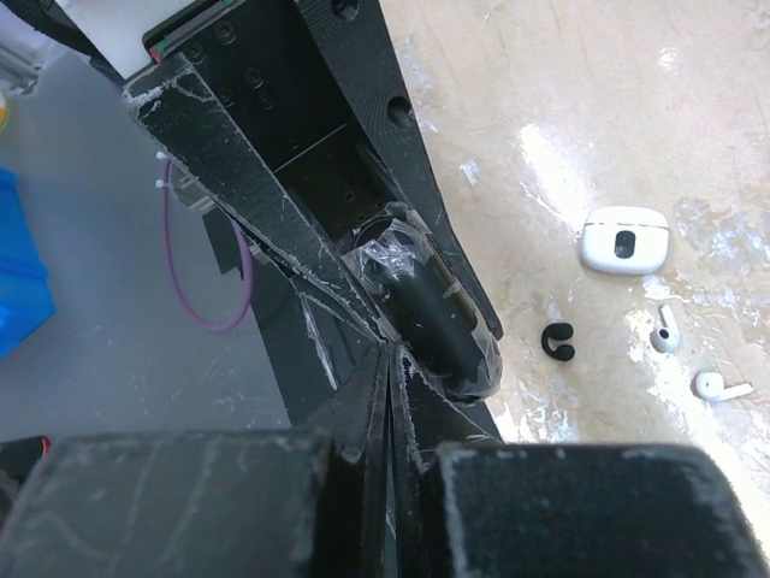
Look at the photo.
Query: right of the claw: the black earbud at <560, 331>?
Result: Yes.
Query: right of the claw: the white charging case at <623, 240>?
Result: Yes.
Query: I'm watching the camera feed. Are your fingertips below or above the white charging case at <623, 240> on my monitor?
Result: Below.
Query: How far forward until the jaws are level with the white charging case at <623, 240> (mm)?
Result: 144 millimeters.
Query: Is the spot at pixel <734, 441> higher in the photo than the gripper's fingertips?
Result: No.
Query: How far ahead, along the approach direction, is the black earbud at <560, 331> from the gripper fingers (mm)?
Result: 109 millimeters.
